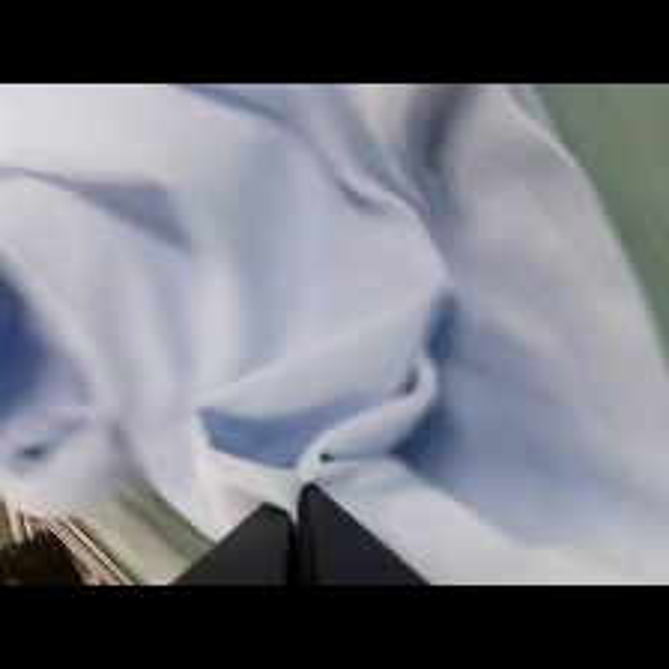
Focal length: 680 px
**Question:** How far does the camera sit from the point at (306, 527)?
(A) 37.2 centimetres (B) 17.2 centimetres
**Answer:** (B)

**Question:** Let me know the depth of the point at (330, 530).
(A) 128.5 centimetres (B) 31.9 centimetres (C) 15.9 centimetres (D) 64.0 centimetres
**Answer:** (C)

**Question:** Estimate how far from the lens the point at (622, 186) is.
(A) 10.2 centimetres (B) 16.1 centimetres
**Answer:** (B)

